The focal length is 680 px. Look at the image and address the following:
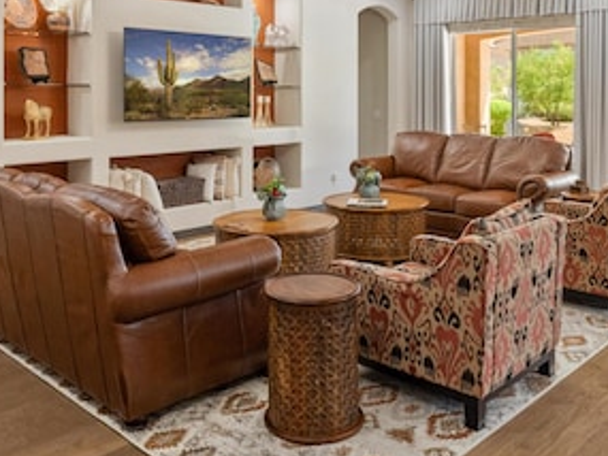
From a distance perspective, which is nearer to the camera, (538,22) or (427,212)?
(427,212)

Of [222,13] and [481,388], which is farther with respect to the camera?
[222,13]

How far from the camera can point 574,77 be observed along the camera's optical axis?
289 inches

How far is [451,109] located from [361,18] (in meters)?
2.11

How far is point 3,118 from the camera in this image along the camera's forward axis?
5.16 m

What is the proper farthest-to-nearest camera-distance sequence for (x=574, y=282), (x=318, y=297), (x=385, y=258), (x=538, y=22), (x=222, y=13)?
1. (x=538, y=22)
2. (x=222, y=13)
3. (x=385, y=258)
4. (x=574, y=282)
5. (x=318, y=297)

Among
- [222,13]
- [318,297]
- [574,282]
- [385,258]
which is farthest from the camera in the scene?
[222,13]

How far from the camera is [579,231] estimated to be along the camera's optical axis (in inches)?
168

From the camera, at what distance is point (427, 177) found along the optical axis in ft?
21.9

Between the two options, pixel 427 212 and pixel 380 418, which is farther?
pixel 427 212

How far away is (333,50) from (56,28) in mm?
3160

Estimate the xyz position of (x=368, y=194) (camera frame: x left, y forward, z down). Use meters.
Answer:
(-0.50, 5.32, -0.27)

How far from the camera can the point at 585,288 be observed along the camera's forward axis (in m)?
4.30

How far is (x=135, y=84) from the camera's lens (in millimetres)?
5780

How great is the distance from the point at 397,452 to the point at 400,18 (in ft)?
22.7

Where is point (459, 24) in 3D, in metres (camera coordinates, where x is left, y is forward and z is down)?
(-1.93, 8.18, -2.52)

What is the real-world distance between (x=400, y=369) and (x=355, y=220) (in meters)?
2.21

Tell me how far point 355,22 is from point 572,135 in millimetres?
2765

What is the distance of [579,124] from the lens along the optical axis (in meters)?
7.32

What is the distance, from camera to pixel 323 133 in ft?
25.2

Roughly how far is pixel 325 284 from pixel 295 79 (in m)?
4.92

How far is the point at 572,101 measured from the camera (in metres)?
7.48

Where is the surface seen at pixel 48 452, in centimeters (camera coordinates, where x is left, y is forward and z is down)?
(97, 273, 84)
